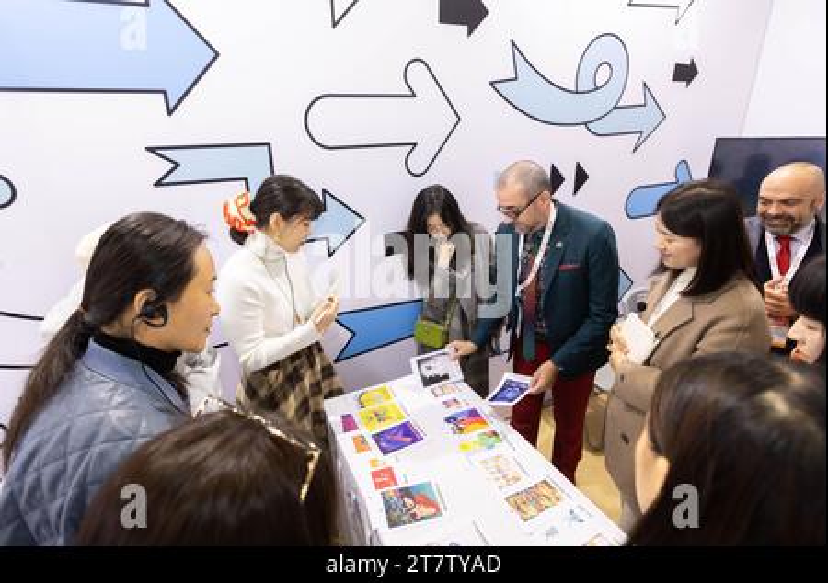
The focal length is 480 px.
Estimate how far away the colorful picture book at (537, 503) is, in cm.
144.7
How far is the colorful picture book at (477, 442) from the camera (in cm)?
171.9
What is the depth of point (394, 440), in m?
1.760
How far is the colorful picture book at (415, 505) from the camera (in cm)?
143.7
